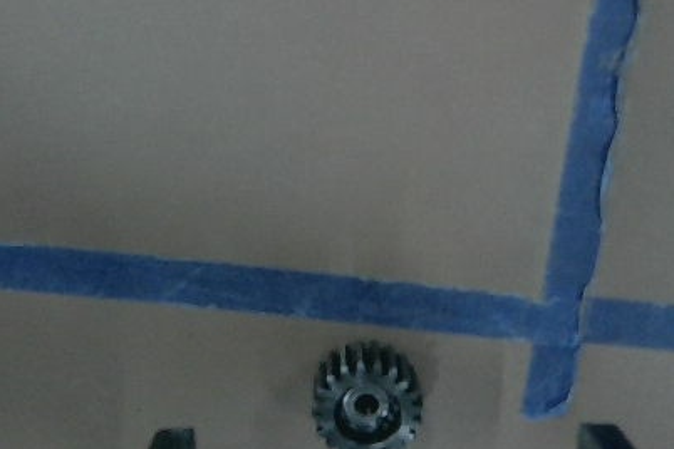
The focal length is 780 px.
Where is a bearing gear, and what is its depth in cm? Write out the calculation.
Position in the image: (369, 399)
Opposite edges: (314, 401), (421, 401)
Apparent size = 421 - 314 = 107 px
True size ≈ 2.2 cm
Depth = focal length × true size / apparent size = 780 × 2.2 / 107 = 16.0 cm
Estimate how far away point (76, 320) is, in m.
0.159
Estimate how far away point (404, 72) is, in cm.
14.9
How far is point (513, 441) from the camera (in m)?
0.165
